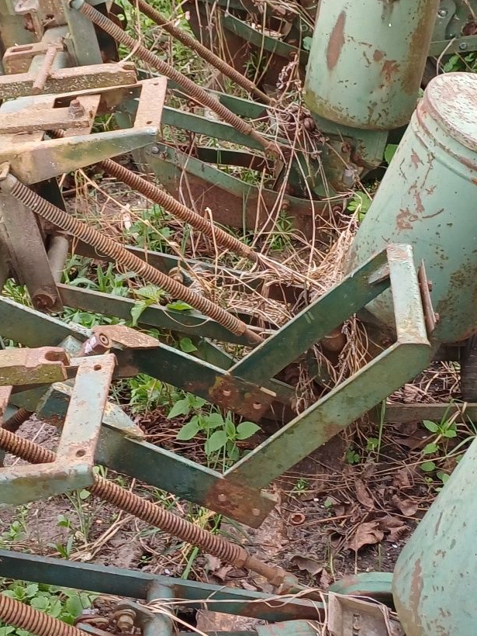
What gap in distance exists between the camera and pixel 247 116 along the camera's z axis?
153 inches

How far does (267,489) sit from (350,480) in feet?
0.92

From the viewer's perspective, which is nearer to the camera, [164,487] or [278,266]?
[164,487]

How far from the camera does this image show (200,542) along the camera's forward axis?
2.24 m

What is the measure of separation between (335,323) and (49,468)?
932 mm

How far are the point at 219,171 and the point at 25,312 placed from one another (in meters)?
1.46

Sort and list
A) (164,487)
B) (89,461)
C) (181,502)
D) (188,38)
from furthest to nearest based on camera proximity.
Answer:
(188,38), (181,502), (164,487), (89,461)

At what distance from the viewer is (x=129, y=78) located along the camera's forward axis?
257 cm

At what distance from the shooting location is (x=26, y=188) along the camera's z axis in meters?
2.36

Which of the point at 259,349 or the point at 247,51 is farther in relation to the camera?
the point at 247,51

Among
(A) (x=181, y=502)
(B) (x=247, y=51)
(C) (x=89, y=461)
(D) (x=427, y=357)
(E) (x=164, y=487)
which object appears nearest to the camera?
(C) (x=89, y=461)

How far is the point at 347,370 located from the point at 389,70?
1.08 meters

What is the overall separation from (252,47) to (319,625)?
9.84ft

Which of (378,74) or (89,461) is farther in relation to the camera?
(378,74)

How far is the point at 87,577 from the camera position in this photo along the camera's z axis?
2202 millimetres

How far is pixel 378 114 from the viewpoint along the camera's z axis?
11.5 ft

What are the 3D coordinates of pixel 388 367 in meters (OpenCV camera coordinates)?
(0.29, 0.09, 2.03)

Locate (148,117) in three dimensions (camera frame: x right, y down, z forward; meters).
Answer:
(-0.22, -0.48, 2.38)

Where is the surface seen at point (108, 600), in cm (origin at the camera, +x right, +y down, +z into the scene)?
(-31, 66, 244)

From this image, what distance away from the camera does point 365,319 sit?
118 inches

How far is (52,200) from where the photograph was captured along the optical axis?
2.73 meters

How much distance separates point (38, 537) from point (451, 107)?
1.63 metres

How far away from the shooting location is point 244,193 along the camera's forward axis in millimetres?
3601
